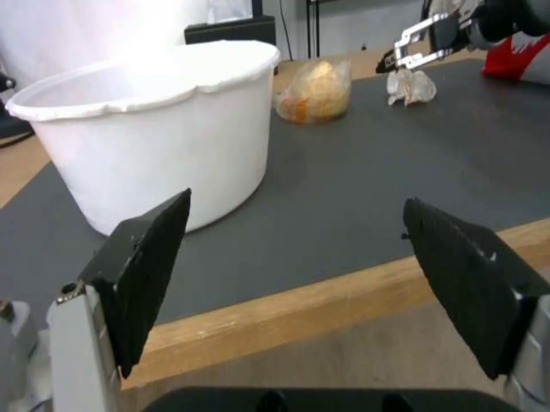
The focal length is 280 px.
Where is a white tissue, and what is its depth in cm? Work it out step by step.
Position in the image: (411, 86)
Opposite edges: (387, 87), (435, 87)
Size in pixels = 435 - 387 = 48 px
Real size ≈ 6.9 cm
Depth = focal length · real size / size in pixels = 280 · 6.9 / 48 = 40.2 cm
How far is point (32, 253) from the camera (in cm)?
23.1
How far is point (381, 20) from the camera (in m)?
3.29
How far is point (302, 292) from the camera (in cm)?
18.3
